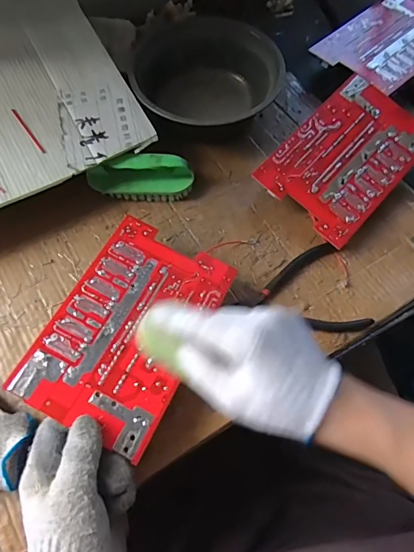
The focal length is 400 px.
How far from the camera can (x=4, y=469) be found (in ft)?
1.086

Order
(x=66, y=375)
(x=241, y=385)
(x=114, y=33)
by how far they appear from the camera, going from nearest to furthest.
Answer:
(x=241, y=385), (x=66, y=375), (x=114, y=33)

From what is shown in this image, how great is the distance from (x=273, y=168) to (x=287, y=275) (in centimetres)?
12.2

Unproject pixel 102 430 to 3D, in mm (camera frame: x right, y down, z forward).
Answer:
(-84, 125, 323)

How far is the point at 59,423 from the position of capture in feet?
1.069

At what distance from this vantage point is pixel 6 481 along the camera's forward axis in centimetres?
32.9

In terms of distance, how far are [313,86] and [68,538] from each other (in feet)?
1.939

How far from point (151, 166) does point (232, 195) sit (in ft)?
0.337

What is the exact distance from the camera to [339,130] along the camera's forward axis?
0.475 meters

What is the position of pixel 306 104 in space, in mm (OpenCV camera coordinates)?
(138, -237, 554)

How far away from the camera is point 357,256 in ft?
1.502

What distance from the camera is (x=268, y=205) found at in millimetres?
483

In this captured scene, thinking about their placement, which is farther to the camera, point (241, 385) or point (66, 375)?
point (66, 375)

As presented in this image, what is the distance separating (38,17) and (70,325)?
397 millimetres

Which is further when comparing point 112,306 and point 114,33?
point 114,33

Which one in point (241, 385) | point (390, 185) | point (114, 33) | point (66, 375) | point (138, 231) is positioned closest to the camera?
point (241, 385)

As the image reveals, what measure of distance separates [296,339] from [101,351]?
0.171 m

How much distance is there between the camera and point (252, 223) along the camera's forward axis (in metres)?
0.472

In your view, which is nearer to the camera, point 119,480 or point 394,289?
point 119,480

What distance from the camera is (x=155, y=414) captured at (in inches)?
13.30

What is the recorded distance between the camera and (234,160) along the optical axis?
51.1cm

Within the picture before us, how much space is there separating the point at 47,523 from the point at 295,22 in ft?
2.389

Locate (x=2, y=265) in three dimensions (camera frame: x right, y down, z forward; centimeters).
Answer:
(-22.4, -1.2, 43.8)
